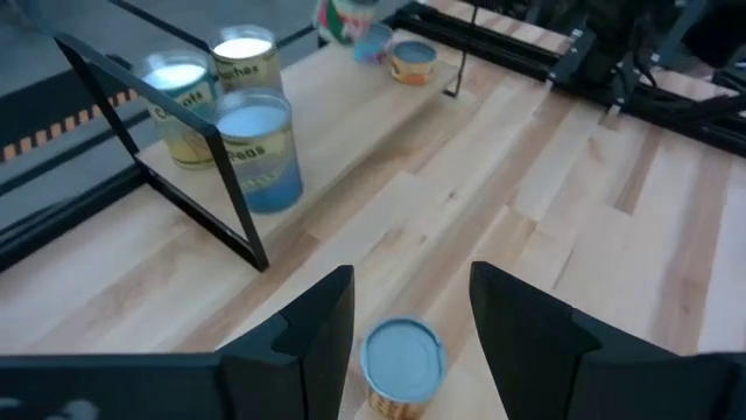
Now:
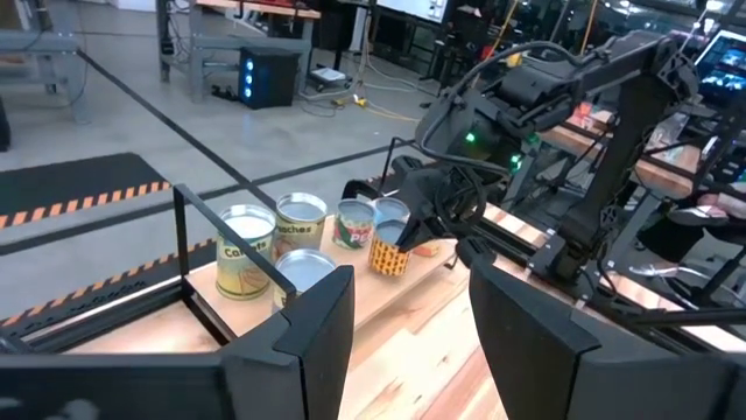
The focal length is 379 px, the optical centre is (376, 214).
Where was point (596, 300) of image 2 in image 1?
[633, 103]
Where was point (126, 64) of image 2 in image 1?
out of view
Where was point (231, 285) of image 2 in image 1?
[185, 154]
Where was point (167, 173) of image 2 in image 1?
hidden
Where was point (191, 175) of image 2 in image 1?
hidden
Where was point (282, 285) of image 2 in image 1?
[200, 127]
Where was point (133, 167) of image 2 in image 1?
hidden
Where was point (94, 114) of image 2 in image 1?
[54, 21]
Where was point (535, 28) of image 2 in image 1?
out of view
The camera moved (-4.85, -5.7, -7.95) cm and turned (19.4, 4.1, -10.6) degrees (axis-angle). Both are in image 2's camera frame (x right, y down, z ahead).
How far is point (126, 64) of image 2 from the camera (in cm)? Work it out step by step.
Match in image 1: out of view, so can't triangulate
Depth ≈ 381.5 cm
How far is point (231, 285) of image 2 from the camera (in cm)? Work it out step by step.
Match in image 1: (185, 154)
Lens distortion: small
Without the rotation = (185, 154) rotated by (-19.4, -4.1, 10.6) degrees = (155, 245)
Disparity in x = 155 - 231 = -76 px
Pixels from centre = 155 - 376 = -221 px
Depth = (focal length * move right - pixels from centre * move ahead) / disparity = (379 * (-4.85) - (-221) * (-7.95)) / (-76) = (-1838.15 - 1756.95) / (-76) = -3595.1 / (-76) = 47.3 cm
